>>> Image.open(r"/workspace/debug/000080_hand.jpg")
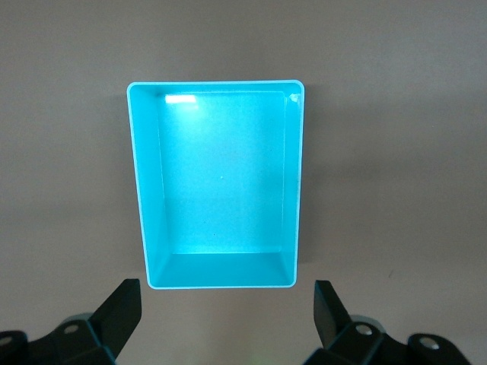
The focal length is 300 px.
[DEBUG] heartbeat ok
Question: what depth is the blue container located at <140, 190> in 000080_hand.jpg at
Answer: 44.1 cm

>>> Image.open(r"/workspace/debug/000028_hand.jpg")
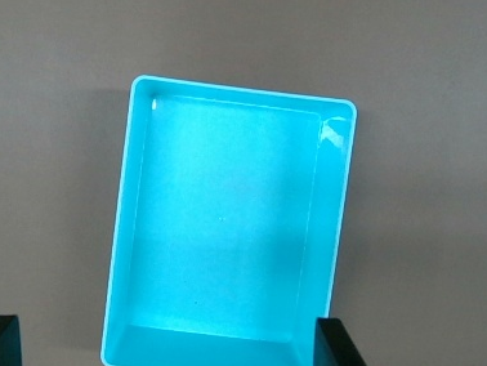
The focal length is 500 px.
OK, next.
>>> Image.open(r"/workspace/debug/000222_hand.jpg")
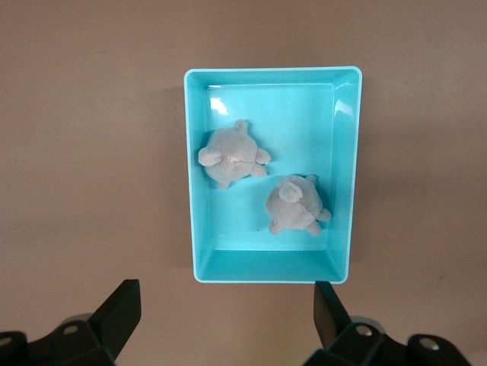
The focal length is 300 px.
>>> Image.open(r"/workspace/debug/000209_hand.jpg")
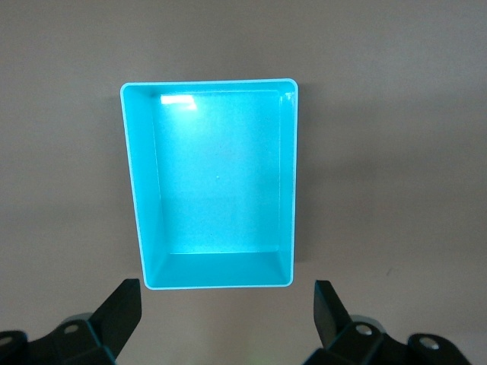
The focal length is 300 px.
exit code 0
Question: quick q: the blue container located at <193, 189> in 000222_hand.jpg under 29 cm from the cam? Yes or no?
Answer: no

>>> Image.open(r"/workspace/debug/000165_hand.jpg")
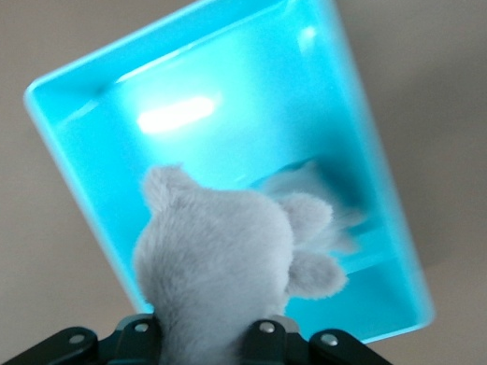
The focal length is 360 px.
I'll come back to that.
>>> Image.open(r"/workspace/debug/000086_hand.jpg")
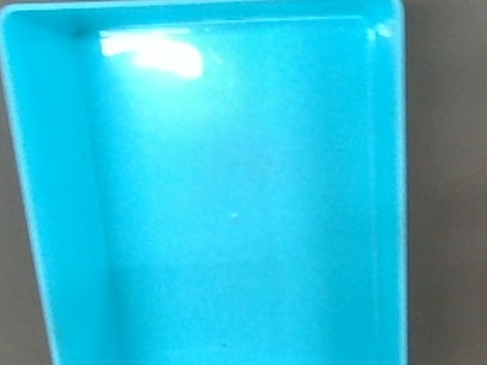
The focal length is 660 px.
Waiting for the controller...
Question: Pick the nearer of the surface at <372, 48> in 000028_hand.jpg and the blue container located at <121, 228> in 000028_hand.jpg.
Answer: the blue container located at <121, 228> in 000028_hand.jpg

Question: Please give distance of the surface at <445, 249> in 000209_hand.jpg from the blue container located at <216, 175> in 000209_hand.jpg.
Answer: 47.8 cm

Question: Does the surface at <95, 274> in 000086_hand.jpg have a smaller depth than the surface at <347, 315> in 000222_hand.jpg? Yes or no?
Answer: no

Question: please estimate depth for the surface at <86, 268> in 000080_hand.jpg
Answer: 57.9 cm

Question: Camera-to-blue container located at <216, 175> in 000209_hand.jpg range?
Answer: 53.4 cm

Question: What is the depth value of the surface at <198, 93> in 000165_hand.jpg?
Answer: 37.6 cm

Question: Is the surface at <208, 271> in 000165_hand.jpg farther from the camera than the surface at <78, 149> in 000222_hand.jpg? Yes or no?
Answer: no

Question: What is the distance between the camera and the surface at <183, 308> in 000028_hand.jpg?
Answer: 65.0 cm

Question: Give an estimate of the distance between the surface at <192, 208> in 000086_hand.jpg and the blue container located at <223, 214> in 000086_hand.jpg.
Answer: 2.6 cm

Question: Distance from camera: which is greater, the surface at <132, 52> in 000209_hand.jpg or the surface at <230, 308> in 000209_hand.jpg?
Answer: the surface at <230, 308> in 000209_hand.jpg

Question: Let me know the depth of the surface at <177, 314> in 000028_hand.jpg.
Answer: 65.0 cm

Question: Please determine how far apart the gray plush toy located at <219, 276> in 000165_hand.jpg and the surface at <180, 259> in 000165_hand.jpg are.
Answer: 1.5 cm

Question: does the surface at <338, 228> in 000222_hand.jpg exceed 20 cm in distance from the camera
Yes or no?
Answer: yes

